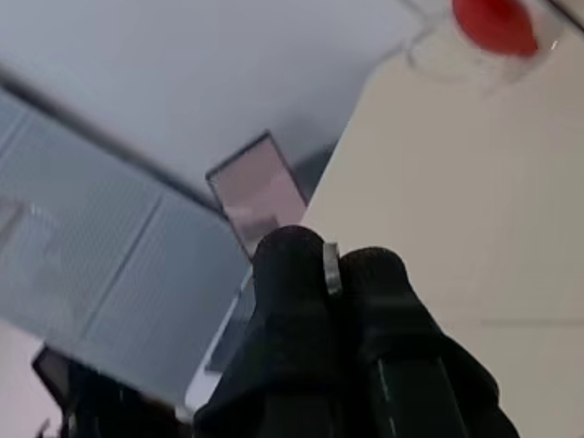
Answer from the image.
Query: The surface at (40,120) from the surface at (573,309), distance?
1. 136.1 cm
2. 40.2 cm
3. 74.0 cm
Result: 1
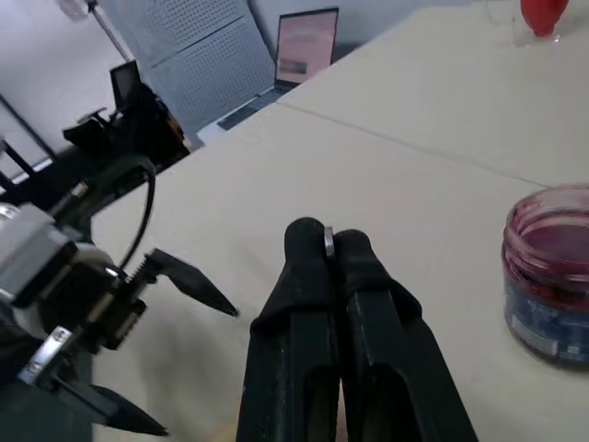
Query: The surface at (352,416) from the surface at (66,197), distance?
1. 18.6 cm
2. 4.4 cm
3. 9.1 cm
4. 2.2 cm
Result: 1
